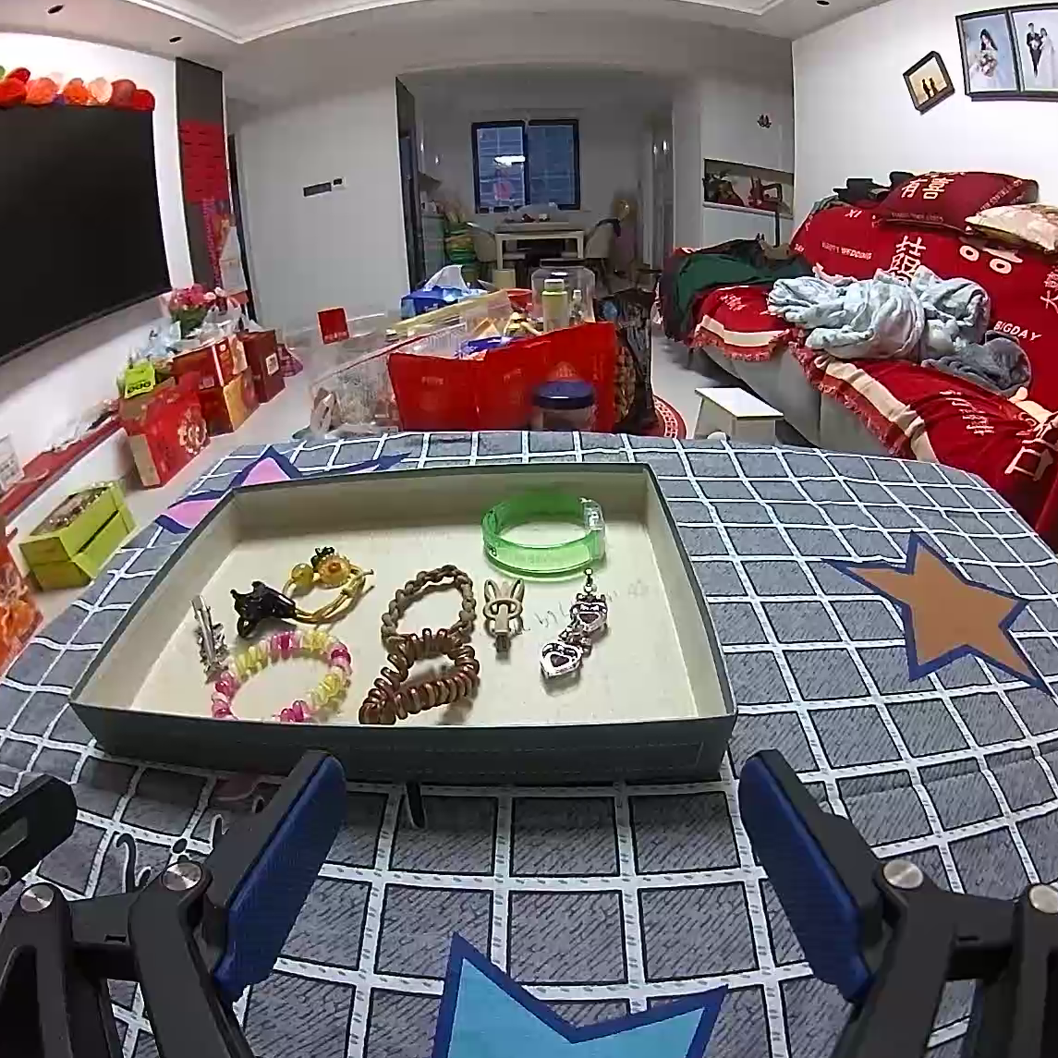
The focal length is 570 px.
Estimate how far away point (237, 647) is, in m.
0.274
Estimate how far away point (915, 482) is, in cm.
41.4
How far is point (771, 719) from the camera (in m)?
0.229
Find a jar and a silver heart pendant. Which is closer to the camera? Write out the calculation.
Jar: pixel (562, 404), depth: about 74.2 cm
Silver heart pendant: pixel (562, 659), depth: about 25.6 cm
Compare the depths: 25.6 < 74.2
Closer: silver heart pendant
